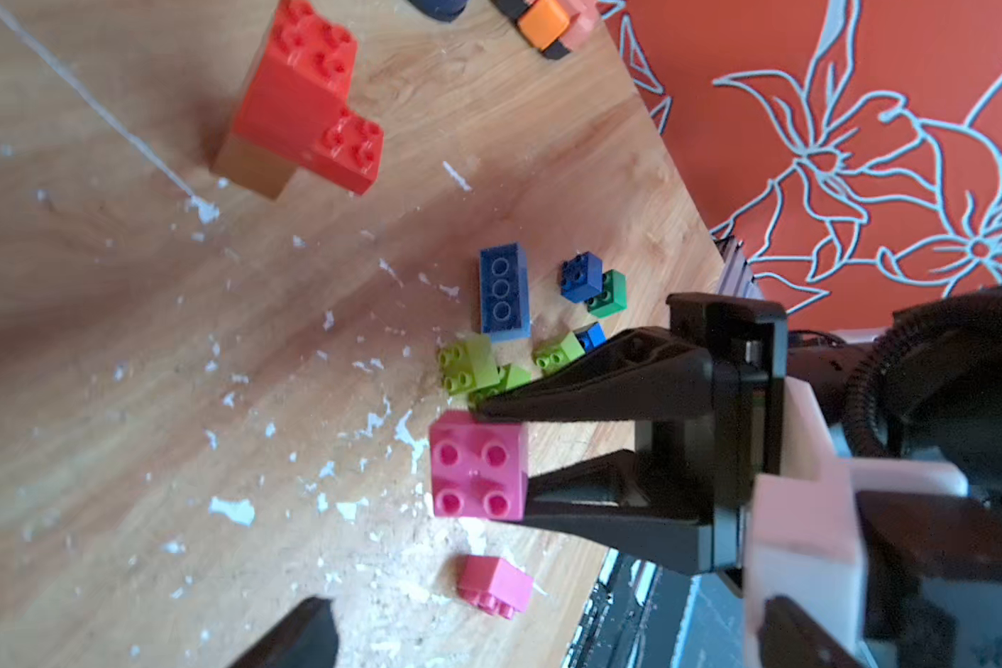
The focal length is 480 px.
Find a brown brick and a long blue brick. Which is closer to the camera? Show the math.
Brown brick: pixel (254, 164), depth ~ 24.0 cm
Long blue brick: pixel (504, 292), depth ~ 35.3 cm
Depths: 24.0 < 35.3
Closer: brown brick
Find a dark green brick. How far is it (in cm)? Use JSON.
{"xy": [609, 293], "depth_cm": 43.0}
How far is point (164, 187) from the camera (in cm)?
23.1
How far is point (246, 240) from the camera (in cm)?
25.2
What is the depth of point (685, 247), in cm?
62.7
